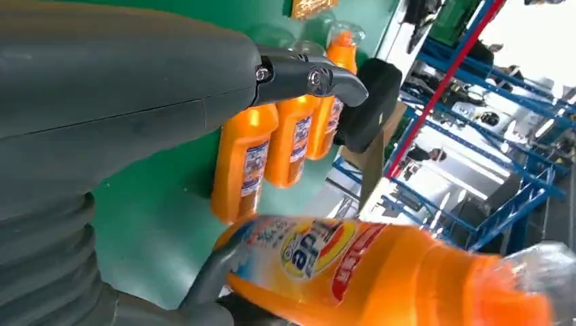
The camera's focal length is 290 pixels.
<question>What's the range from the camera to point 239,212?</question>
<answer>~477mm</answer>
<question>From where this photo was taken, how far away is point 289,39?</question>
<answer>~447mm</answer>
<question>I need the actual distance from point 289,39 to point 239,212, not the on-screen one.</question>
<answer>~285mm</answer>
